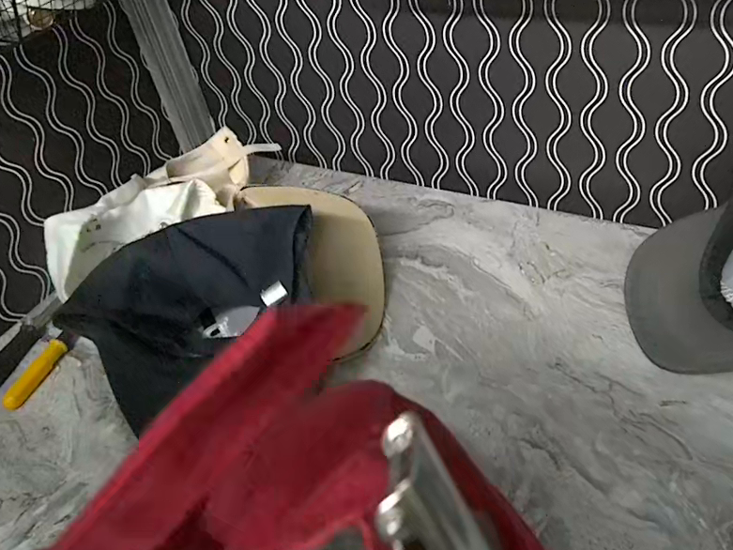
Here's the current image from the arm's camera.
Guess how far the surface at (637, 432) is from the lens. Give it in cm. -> 51.4 cm.
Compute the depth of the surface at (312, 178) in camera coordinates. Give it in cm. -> 91.0 cm.
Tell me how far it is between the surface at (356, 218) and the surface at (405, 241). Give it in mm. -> 99 mm.
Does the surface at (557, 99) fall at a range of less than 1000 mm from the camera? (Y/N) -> Y.
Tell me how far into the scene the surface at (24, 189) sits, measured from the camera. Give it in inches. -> 33.3 in.
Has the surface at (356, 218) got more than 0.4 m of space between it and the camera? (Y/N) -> Y.
